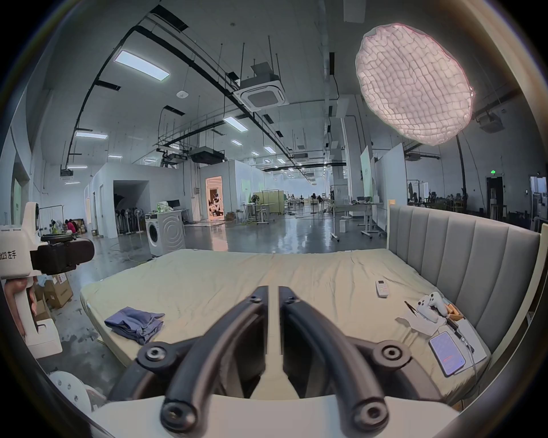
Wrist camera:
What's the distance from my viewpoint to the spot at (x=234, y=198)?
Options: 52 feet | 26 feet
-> 26 feet
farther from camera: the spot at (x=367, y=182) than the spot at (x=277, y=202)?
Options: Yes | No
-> No
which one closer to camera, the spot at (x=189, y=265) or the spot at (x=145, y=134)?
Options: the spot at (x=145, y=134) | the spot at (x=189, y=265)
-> the spot at (x=189, y=265)
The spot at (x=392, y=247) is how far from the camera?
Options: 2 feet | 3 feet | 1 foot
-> 3 feet
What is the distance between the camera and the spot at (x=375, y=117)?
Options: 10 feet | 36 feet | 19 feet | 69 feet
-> 19 feet
